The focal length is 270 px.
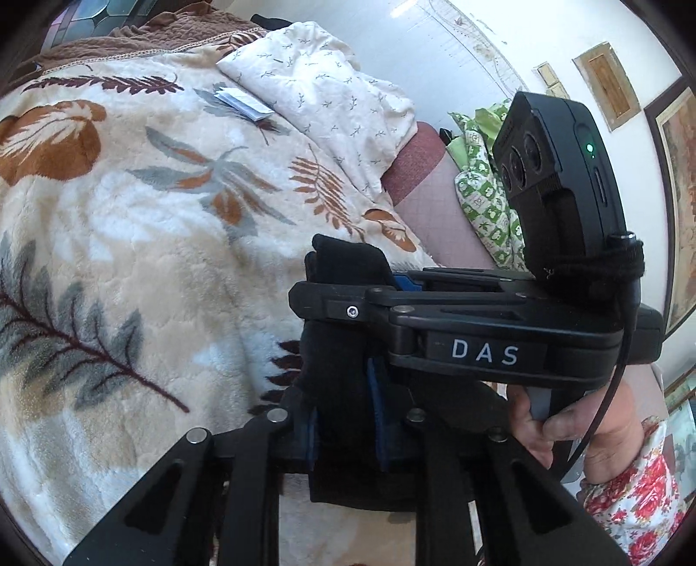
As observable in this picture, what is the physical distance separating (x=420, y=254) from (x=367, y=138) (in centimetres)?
25.6

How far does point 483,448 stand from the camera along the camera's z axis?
6.3cm

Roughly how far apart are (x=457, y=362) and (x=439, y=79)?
900 mm

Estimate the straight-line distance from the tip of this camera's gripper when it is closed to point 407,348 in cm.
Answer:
6.3

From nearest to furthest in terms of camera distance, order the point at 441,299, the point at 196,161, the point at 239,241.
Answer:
the point at 441,299, the point at 239,241, the point at 196,161

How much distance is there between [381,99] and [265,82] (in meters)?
0.25

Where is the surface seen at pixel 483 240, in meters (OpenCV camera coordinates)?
(0.341, -0.133, 0.598)

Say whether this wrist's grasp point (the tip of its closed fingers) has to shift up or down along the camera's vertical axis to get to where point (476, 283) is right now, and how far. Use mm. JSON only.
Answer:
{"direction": "up", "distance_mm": 40}

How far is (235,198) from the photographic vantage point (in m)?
0.20

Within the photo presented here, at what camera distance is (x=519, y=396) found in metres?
0.11

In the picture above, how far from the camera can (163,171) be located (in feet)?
0.53

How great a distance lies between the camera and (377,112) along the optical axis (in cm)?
41.3

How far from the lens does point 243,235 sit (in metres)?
0.17

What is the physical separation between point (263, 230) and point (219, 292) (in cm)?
9.0

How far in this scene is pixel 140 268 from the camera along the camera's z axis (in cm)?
11.0

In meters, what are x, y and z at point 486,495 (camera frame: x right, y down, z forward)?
(0.039, 0.056, 0.051)

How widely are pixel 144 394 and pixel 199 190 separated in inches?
6.20

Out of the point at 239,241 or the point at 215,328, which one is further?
the point at 239,241

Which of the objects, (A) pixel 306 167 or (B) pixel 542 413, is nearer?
(B) pixel 542 413

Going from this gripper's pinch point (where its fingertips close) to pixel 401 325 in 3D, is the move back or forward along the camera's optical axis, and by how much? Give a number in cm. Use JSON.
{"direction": "back", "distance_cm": 5.6}

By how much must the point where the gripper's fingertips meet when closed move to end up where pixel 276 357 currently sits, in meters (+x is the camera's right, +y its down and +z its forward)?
(-0.046, 0.007, 0.037)

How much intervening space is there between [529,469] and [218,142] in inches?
12.79

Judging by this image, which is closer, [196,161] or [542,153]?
[542,153]

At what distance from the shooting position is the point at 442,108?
656 mm

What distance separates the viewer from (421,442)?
68 mm

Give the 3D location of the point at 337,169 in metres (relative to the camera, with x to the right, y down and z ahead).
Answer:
(-0.016, -0.209, 0.420)

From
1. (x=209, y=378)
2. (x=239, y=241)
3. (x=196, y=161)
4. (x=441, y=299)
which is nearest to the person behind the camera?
(x=441, y=299)
